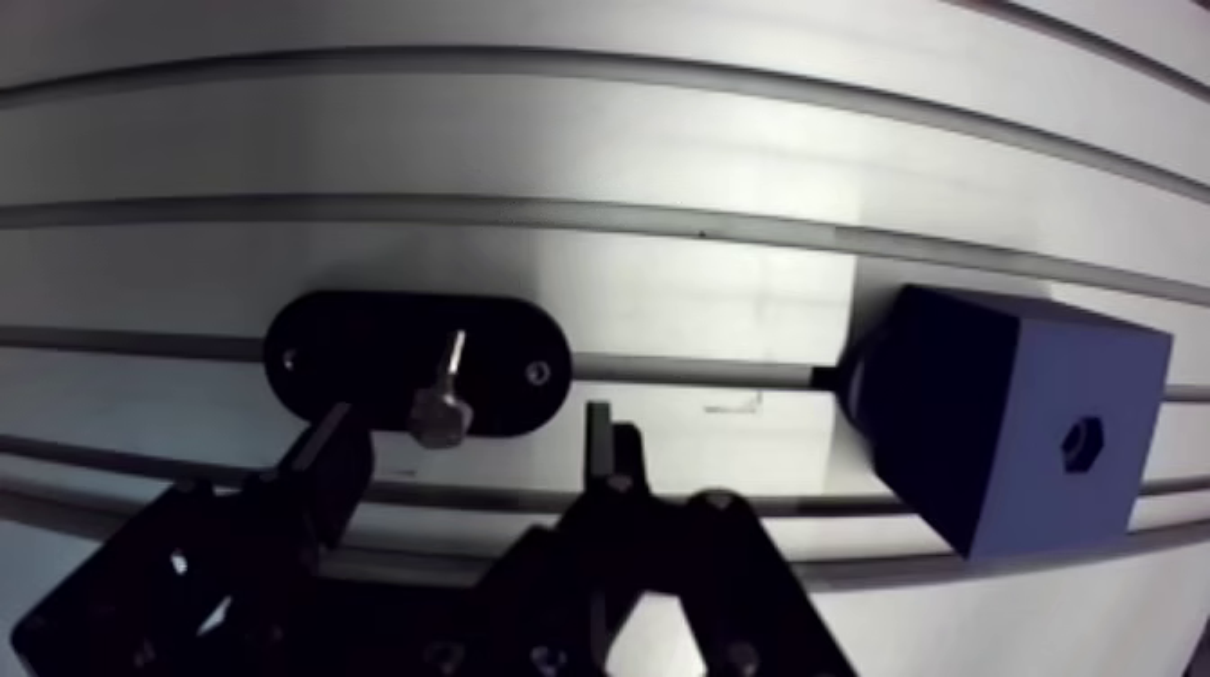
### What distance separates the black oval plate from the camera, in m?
~0.214 meters.

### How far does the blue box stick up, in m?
~0.070 meters.

